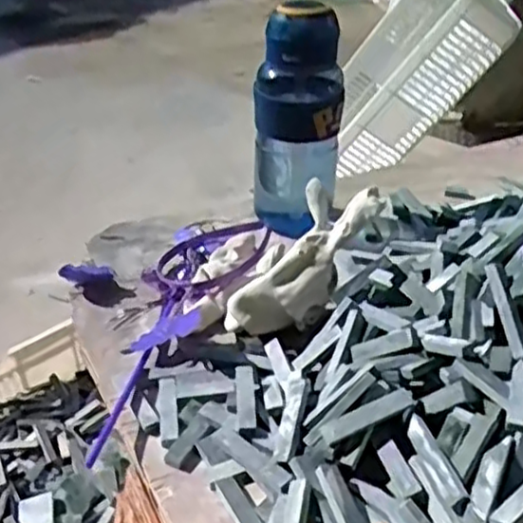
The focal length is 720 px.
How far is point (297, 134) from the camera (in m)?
0.592
